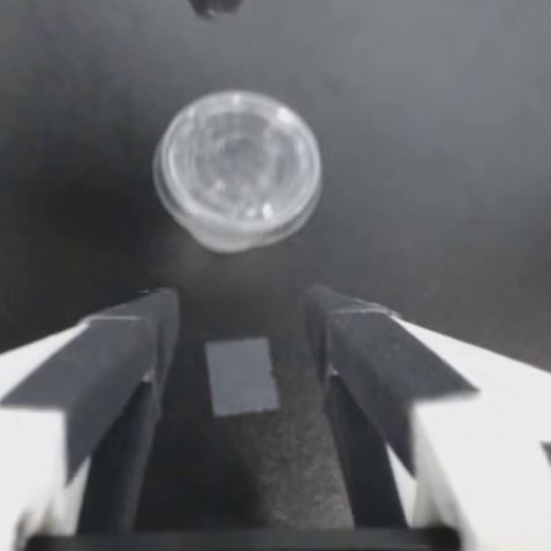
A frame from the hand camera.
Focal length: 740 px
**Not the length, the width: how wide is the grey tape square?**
About 0.7 inches.

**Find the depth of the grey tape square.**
About 8.2 inches.

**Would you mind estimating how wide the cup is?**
About 2.1 inches.

